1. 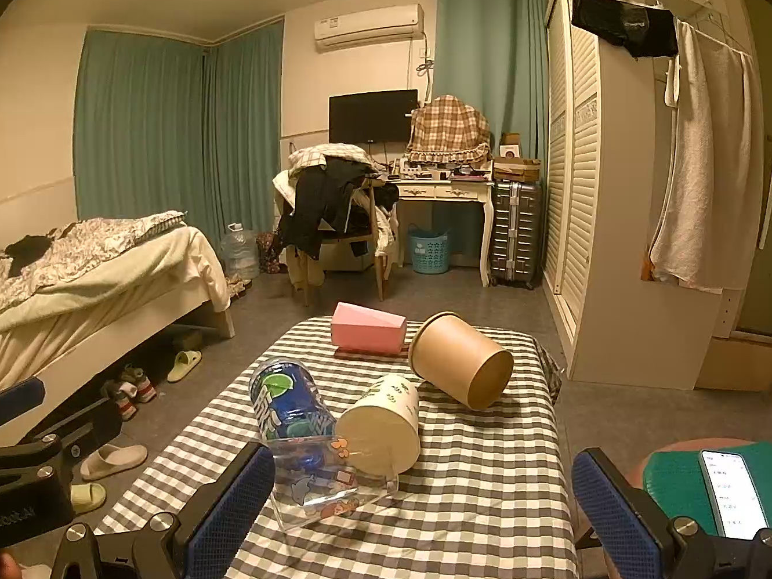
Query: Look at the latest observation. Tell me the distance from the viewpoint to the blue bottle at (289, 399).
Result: 28.6 centimeters
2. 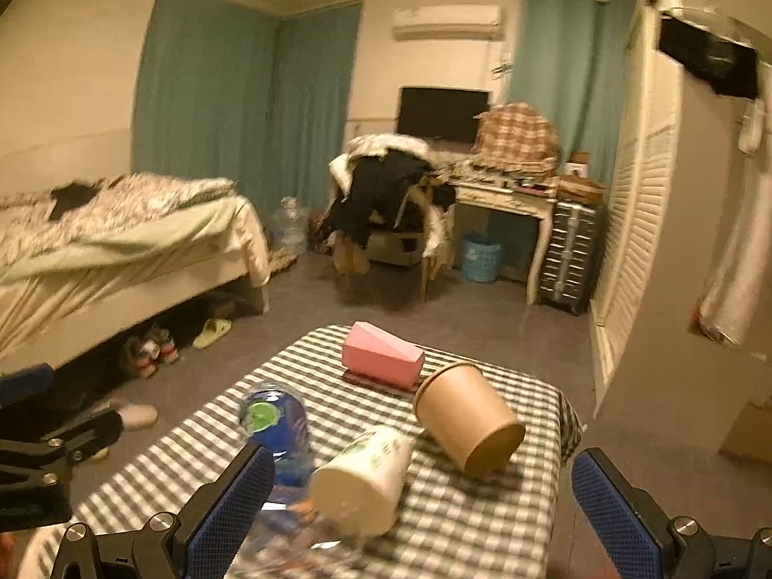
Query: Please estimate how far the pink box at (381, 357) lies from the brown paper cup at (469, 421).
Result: 16.4 centimeters
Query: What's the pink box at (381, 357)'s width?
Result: 6.4 centimeters
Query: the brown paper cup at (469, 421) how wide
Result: 7.4 centimeters
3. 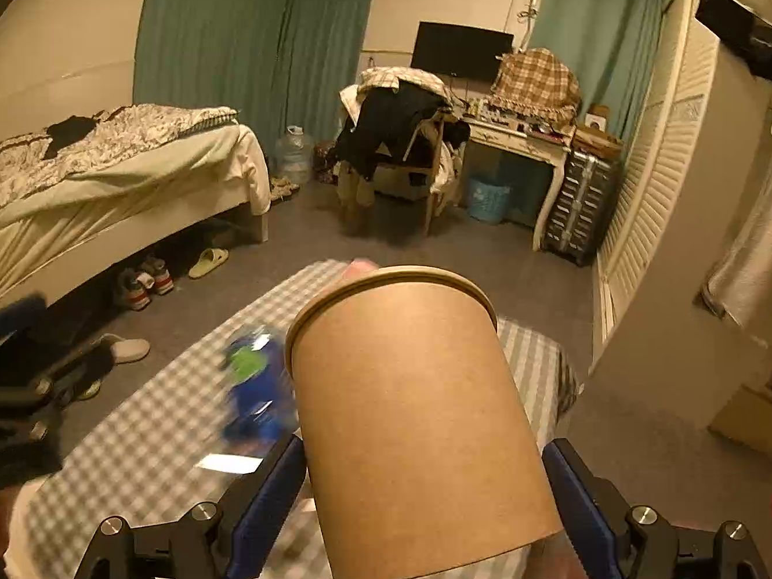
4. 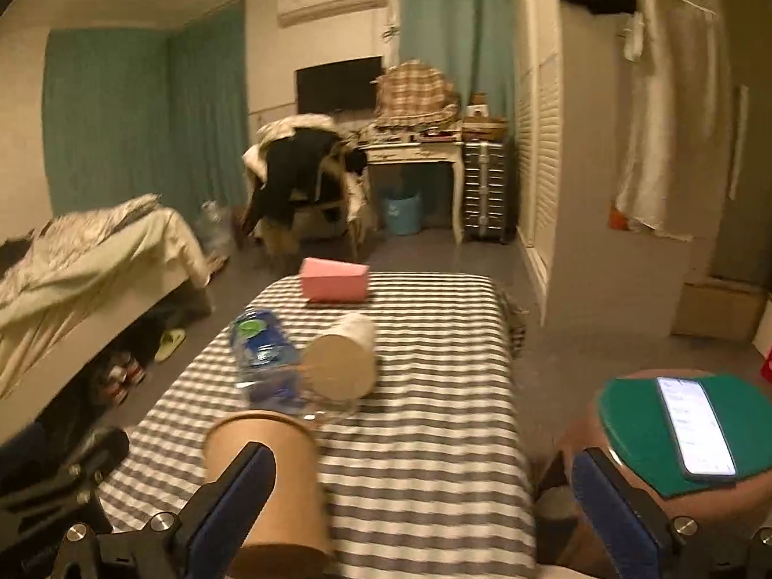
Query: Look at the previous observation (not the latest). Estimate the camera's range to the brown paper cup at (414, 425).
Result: 8.8 centimeters
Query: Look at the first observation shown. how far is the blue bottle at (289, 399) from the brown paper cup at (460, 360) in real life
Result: 16.7 centimeters
